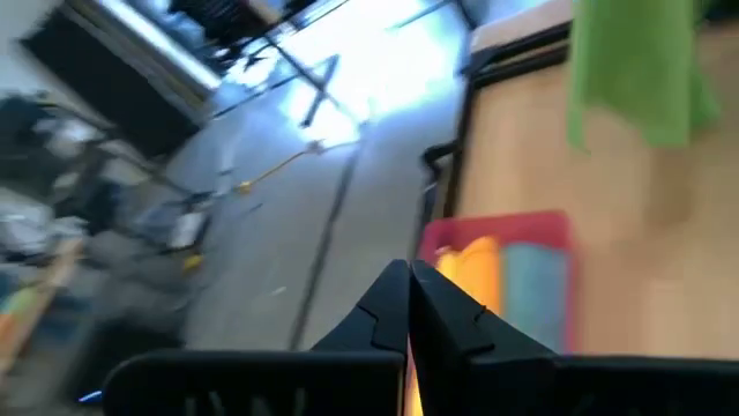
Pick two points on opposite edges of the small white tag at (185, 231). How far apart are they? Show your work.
Physical size ≈ 28.7 cm
Endpoints: (179, 247), (193, 213)
Apparent size = √((193 − 179)² + (247 − 213)²) = 37 px
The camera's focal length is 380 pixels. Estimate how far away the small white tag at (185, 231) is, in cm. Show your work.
Depth = focal length × physical size / apparent size = 380 × 28.7 / 37 = 294.8 cm
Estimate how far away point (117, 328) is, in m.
2.288
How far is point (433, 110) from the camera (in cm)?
209.4
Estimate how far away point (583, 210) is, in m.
0.466
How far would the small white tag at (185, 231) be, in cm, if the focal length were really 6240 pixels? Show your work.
Depth = focal length × physical size / apparent size = 6240 × 28.7 / 37 = 4840.2 cm
